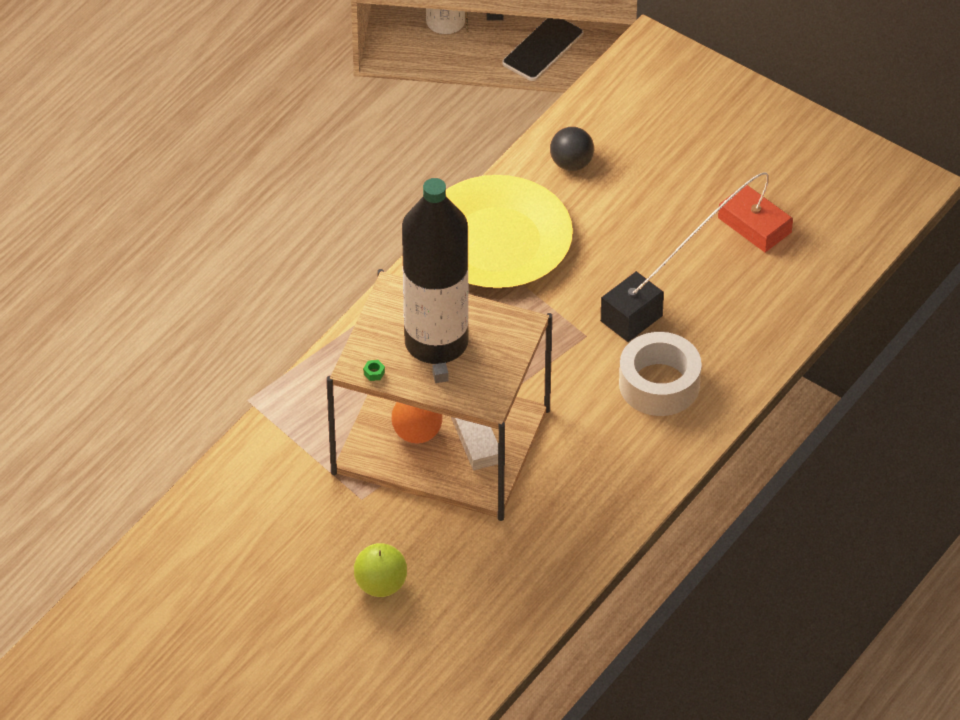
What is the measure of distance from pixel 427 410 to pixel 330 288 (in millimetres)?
1112

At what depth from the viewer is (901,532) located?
5.831 m

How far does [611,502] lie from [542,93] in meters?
1.531

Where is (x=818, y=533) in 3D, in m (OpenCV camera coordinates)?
(0.482, 0.247, 5.480)

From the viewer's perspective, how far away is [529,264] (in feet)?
18.457

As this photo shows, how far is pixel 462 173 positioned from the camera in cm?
661.0

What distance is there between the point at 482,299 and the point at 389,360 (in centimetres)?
16.8

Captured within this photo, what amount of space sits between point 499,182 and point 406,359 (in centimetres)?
54.9

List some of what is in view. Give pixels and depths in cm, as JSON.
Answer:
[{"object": "cube", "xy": [440, 373], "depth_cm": 520.8}]

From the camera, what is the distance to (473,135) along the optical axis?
6667 mm

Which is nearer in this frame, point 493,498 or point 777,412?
point 493,498

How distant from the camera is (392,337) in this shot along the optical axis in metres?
5.273

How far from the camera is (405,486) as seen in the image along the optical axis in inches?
210.81

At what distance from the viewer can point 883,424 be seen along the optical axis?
5494mm

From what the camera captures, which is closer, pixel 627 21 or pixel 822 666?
pixel 822 666

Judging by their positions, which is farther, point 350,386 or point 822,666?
point 822,666

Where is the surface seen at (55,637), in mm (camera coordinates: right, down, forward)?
(-574, 375, 5206)

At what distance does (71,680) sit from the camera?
5.161 meters
